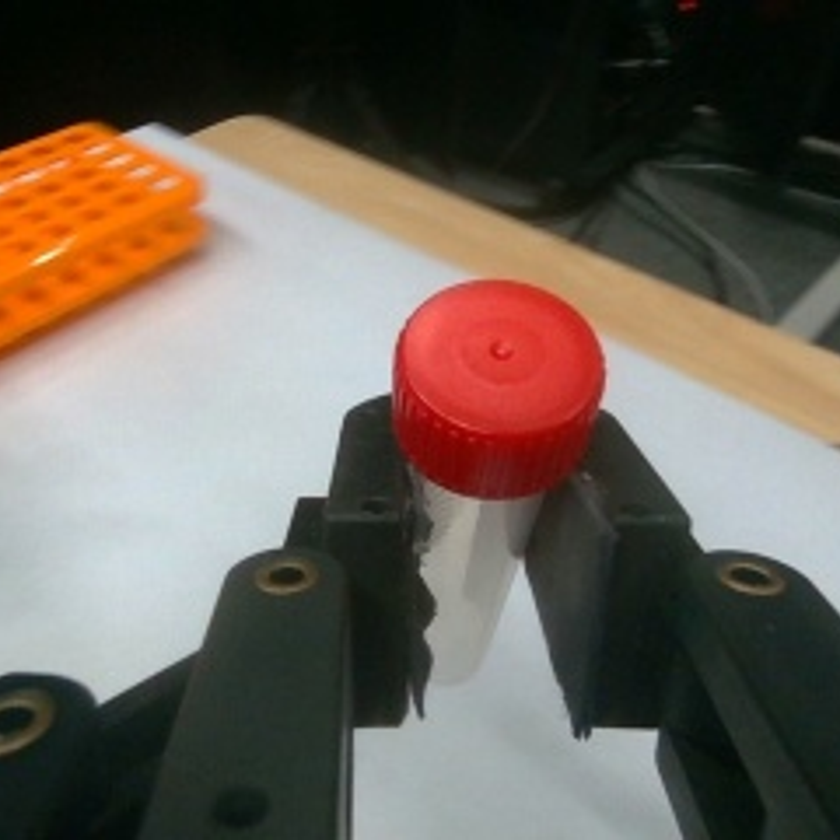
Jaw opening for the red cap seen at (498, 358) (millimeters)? I'd put it at 20 mm.
